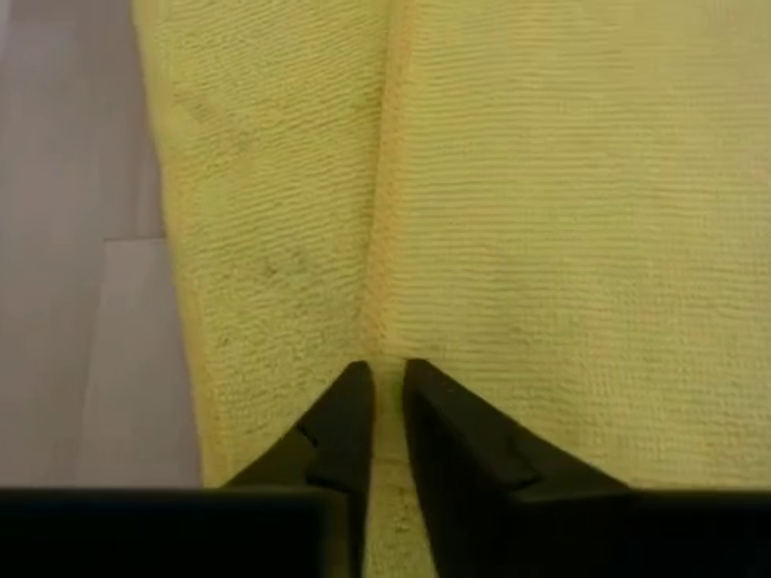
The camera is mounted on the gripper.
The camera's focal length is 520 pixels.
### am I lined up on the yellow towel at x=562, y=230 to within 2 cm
No

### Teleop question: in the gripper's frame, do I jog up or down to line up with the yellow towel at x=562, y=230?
Up

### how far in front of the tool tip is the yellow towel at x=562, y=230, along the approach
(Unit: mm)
Around 16 mm

